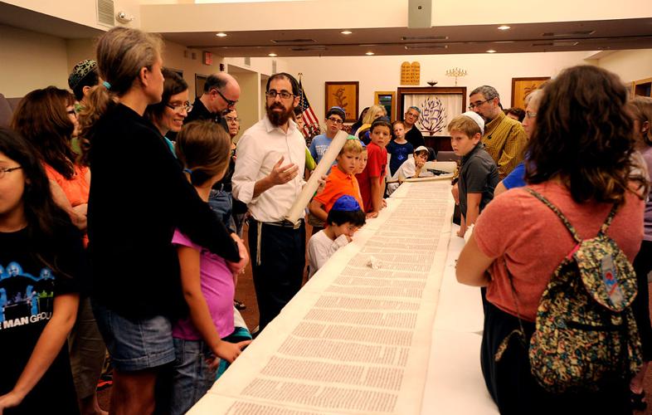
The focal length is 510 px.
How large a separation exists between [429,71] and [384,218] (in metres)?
10.7

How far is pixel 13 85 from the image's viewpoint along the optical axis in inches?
227

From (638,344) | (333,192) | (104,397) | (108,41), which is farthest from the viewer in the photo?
(333,192)

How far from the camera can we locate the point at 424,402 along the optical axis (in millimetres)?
1152

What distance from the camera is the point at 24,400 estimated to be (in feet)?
4.06

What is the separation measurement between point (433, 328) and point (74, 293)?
99cm

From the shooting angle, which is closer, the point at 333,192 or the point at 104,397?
the point at 104,397

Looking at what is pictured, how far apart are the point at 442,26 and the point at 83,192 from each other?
5.71 meters

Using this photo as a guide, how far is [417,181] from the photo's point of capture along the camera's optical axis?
4.88m

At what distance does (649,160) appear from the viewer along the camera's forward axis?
2215 mm

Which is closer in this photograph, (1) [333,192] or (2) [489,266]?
(2) [489,266]

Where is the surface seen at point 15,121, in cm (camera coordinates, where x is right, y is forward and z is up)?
(-114, 188, 32)

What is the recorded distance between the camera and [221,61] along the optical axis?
9617mm

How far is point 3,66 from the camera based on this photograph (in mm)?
5609

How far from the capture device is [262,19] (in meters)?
7.00

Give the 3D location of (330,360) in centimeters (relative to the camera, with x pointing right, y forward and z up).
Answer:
(1, 131, -39)

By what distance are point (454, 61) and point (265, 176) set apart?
11383 mm

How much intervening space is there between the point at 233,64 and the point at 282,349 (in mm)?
9815

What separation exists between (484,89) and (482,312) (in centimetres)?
238

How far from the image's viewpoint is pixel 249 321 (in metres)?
3.43

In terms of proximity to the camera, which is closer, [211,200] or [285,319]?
[285,319]

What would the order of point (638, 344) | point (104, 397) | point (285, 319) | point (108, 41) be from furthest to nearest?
point (104, 397)
point (285, 319)
point (108, 41)
point (638, 344)

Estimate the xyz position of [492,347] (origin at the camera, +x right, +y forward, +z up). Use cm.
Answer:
(38, 115, -32)
